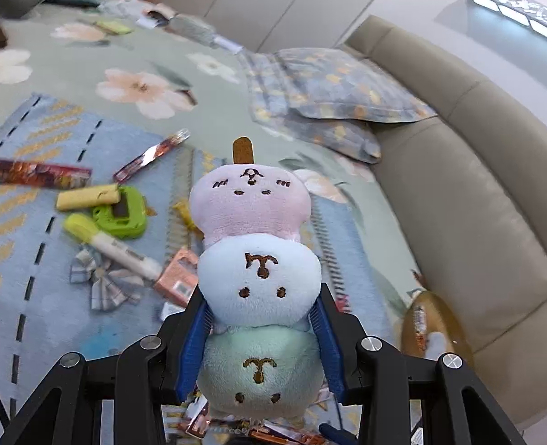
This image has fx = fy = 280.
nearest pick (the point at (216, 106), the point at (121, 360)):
the point at (121, 360)
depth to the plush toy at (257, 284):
98mm
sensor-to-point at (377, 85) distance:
851mm
